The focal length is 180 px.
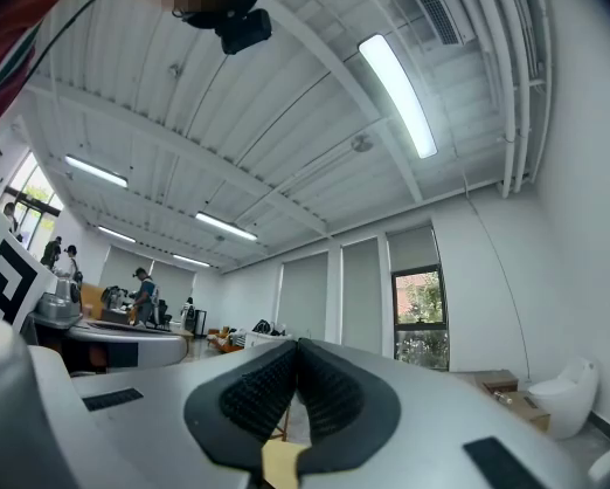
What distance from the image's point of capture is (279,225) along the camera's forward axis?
3997 mm

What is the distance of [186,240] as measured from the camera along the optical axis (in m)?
4.902

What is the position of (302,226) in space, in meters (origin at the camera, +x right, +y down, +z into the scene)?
(-0.065, -0.414, 4.005)

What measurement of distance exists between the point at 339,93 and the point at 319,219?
2.430 m

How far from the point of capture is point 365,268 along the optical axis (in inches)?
130.10

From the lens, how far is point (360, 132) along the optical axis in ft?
5.212

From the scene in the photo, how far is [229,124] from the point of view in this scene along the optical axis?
5.973 feet

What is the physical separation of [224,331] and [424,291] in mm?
5431

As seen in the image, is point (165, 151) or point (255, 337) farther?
point (255, 337)

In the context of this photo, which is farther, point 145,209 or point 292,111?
point 145,209

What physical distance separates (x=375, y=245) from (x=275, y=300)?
9.731ft

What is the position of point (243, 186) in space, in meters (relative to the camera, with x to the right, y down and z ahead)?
(-0.930, -0.892, 2.542)

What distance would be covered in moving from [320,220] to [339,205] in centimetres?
61.5

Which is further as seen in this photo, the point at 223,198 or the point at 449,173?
the point at 223,198

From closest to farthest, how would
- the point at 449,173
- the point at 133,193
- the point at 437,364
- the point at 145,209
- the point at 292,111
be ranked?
the point at 292,111 < the point at 437,364 < the point at 449,173 < the point at 133,193 < the point at 145,209

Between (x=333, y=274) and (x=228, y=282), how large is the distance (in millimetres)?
3597

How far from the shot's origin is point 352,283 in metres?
3.391

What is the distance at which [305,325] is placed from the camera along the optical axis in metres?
3.742

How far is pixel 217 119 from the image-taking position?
5.736 feet

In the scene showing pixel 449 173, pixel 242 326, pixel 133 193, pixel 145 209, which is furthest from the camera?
pixel 242 326

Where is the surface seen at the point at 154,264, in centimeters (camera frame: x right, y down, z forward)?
(-476.9, 62.1, 451.9)

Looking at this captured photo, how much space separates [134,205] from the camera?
10.534 feet

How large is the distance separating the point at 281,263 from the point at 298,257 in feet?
2.354
